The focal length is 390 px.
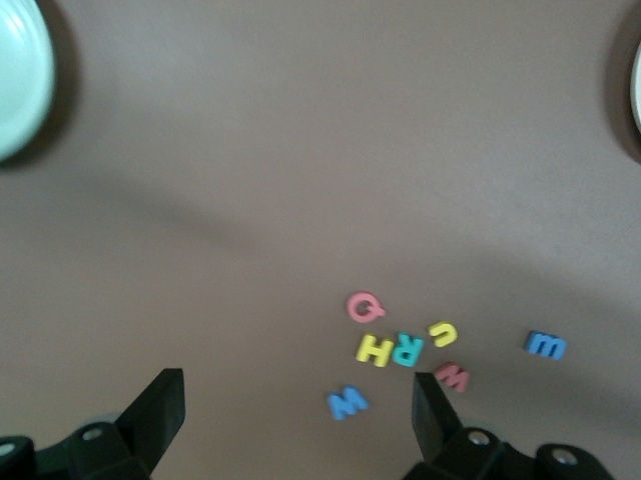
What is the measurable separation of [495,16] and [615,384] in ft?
1.349

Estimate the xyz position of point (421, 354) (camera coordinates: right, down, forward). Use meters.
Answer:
(0.106, 0.121, 0.423)

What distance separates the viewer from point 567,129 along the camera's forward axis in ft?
1.221

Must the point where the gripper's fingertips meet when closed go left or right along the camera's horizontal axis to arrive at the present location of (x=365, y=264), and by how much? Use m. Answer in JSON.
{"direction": "right", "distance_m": 0.053}

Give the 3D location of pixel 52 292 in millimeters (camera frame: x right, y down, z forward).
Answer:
(-287, 51, 408)

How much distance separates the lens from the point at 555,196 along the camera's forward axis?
386mm

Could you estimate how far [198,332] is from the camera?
41.7 centimetres

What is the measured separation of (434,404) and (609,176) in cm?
37.7

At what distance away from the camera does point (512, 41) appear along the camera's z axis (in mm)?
356

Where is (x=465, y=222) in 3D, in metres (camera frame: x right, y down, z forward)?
(0.143, -0.022, 0.391)

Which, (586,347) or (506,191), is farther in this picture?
(586,347)

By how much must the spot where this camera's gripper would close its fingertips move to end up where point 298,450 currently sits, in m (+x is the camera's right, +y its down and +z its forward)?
(-0.018, 0.178, 0.285)

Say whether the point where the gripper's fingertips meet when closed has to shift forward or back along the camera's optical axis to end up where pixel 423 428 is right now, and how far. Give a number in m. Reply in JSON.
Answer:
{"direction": "back", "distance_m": 0.029}

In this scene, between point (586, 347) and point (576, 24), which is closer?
point (576, 24)

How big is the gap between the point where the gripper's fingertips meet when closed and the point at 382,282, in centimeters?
25.2

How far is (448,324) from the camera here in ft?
1.345

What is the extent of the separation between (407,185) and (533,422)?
31.2 cm

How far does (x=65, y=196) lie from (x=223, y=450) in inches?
12.91

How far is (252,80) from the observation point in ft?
1.191

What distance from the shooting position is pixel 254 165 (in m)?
0.380

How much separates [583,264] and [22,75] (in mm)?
578

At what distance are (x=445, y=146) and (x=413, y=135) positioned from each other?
3.3 centimetres

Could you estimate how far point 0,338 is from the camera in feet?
1.374

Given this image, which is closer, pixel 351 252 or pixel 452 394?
pixel 351 252

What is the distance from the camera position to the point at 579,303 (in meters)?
0.410
